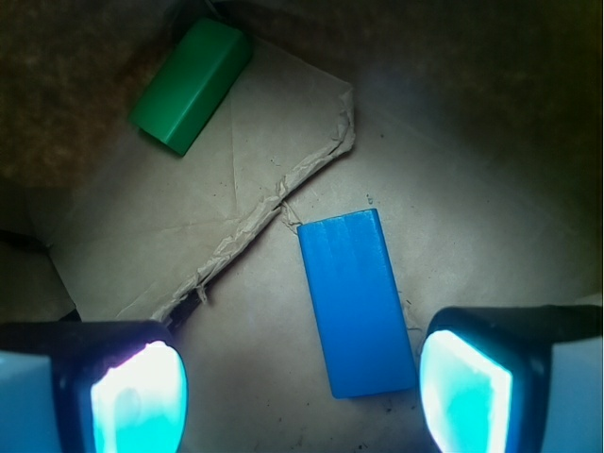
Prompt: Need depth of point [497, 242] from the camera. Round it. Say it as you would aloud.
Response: eleven centimetres

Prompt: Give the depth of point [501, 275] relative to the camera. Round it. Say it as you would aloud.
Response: eleven centimetres

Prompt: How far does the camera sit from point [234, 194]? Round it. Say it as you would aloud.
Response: fourteen centimetres

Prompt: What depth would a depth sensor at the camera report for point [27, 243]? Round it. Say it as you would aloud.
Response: fifteen centimetres

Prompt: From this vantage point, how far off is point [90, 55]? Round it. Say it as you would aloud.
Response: thirteen centimetres

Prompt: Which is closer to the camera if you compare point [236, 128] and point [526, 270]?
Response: point [526, 270]

